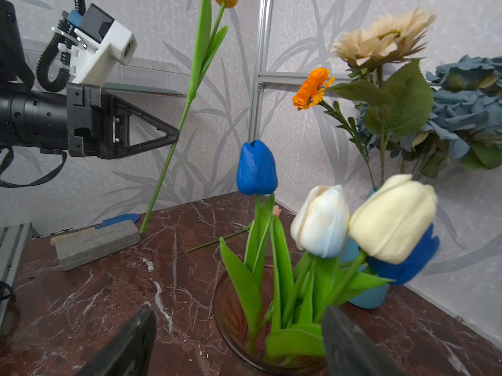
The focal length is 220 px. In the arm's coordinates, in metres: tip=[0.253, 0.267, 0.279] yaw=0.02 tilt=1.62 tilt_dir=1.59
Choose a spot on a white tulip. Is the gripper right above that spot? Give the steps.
White tulip: pixel (319, 226)
Going straight down, the gripper lands: below the picture
Offset right in the picture ≈ 0.050 m
Offset up in the picture ≈ 0.043 m
Picture right, in the arm's axes = (cos(yaw), sin(yaw)) = (cos(0.02), sin(0.02)) = (1.000, 0.020)
Picture up, in the arm's axes = (-sin(yaw), cos(yaw)) = (-0.020, 1.000)
Move = offset right × picture right + offset up × picture up = 0.050 × (1.000, 0.020) + 0.043 × (-0.020, 1.000) = (0.049, 0.044) m
New position = tip + move = (0.253, 0.267) + (0.049, 0.044) = (0.302, 0.311) m
Length of the move = √(0.049² + 0.044²) = 0.066 m
Lined up (within 0.02 m)? 0.066 ≥ 0.02, so no
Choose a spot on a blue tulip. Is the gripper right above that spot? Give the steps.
Blue tulip: pixel (255, 178)
Going straight down, the gripper lands: below the picture
Offset right in the picture ≈ 0.015 m
Offset up in the picture ≈ 0.091 m
Picture right, in the arm's axes = (cos(yaw), sin(yaw)) = (cos(0.02), sin(0.02)) = (1.000, 0.020)
Picture up, in the arm's axes = (-sin(yaw), cos(yaw)) = (-0.020, 1.000)
Move = offset right × picture right + offset up × picture up = 0.015 × (1.000, 0.020) + 0.091 × (-0.020, 1.000) = (0.013, 0.091) m
New position = tip + move = (0.253, 0.267) + (0.013, 0.091) = (0.266, 0.358) m
Length of the move = √(0.013² + 0.091²) = 0.092 m
Lined up (within 0.02 m)? 0.092 ≥ 0.02, so no
